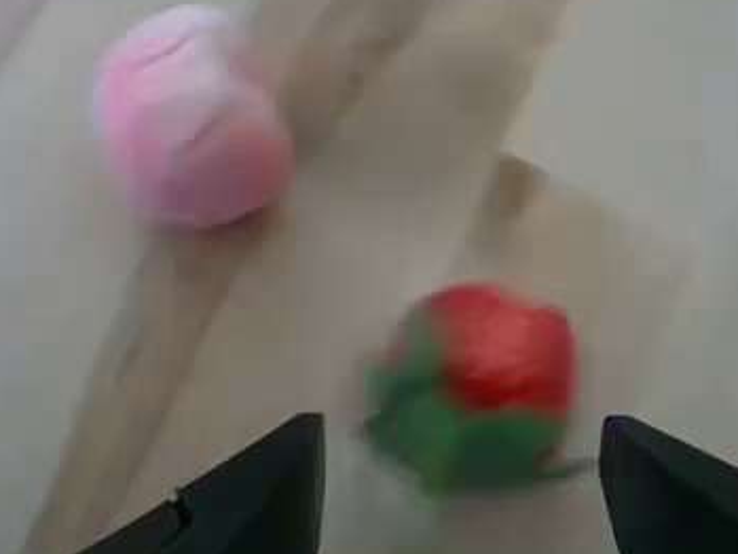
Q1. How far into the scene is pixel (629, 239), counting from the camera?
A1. 135 millimetres, roughly.

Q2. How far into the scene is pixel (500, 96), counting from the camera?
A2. 139 millimetres, roughly.

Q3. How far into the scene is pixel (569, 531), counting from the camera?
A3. 119 millimetres, roughly.

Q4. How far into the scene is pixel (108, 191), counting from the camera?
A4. 124 millimetres, roughly.

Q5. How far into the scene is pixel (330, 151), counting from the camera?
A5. 131 millimetres, roughly.

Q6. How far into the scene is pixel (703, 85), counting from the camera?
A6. 146 millimetres, roughly.

